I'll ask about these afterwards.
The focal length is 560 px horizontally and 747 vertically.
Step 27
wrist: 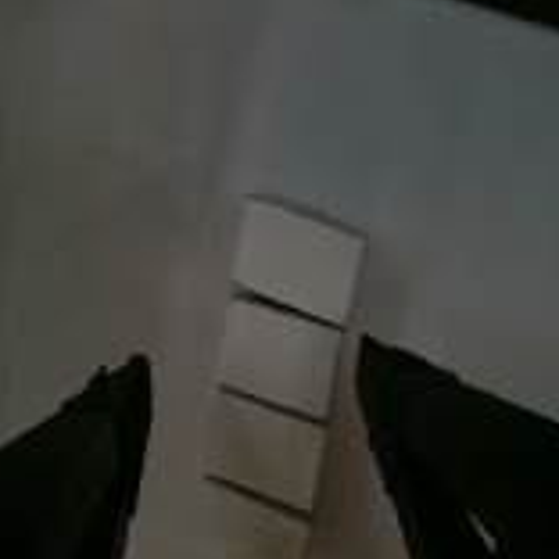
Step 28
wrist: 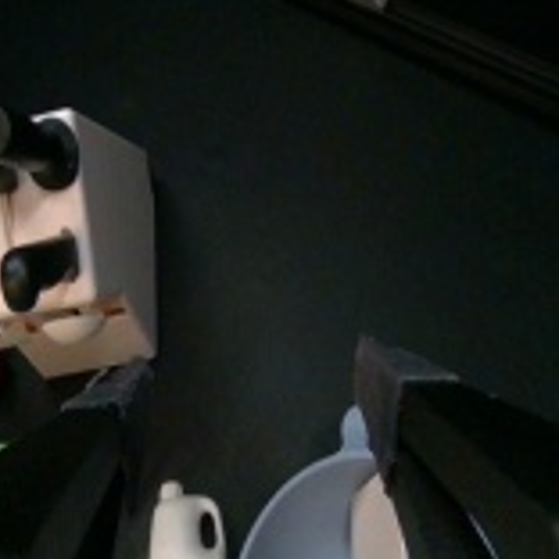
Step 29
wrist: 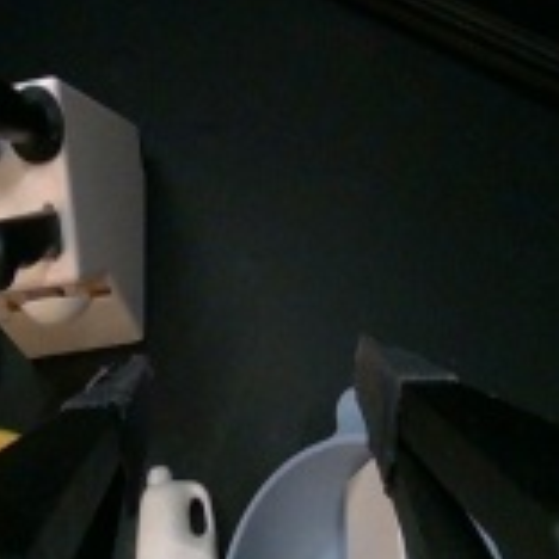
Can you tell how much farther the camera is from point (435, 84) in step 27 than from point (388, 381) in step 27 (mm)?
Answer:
72 mm.
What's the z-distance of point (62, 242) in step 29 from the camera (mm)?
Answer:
Point (62, 242) in step 29 sits about 236 mm away.
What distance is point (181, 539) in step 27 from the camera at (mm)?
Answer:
I'd estimate 228 mm.
